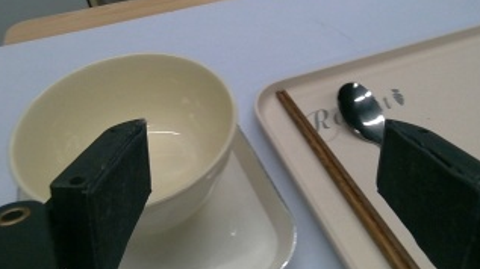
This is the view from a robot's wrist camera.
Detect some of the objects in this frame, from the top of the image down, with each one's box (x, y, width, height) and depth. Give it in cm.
cream bowl: [9, 54, 229, 179], 23.2 cm
metal spoon: [336, 83, 49, 62], 25.0 cm

